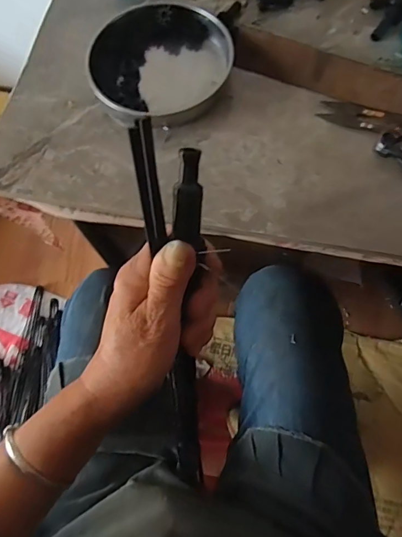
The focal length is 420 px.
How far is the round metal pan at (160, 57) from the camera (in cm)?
41.8
